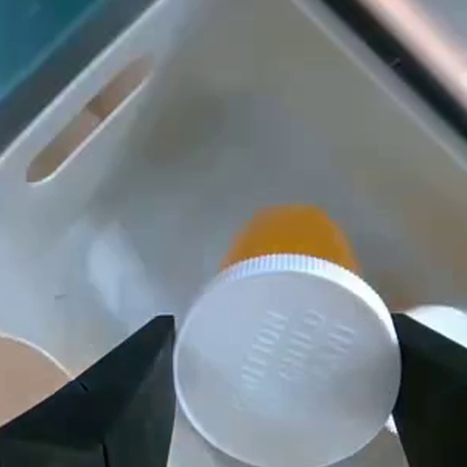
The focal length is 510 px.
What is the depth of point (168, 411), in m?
0.091
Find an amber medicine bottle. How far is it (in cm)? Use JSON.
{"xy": [287, 360], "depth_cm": 8.9}
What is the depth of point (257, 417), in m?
0.093
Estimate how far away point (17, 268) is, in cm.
18.6
